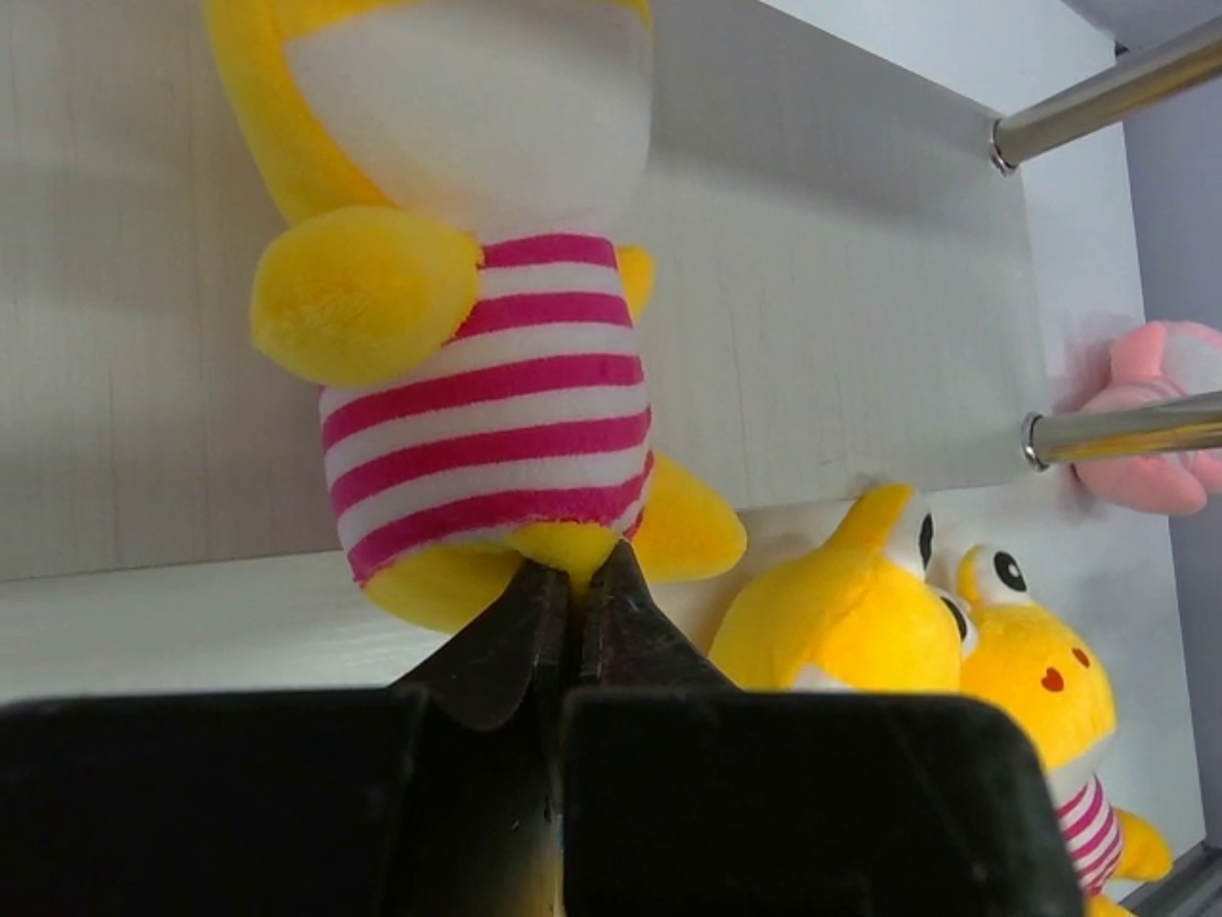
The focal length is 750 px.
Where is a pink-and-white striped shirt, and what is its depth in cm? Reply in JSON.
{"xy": [516, 428], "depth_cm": 12.7}
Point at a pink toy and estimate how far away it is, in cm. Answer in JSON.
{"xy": [1165, 362], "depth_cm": 52.0}
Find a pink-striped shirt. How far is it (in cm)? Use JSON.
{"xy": [1089, 820], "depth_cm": 36.9}
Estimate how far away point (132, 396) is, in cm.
15.8
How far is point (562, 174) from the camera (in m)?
0.139
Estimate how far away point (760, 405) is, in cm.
26.7
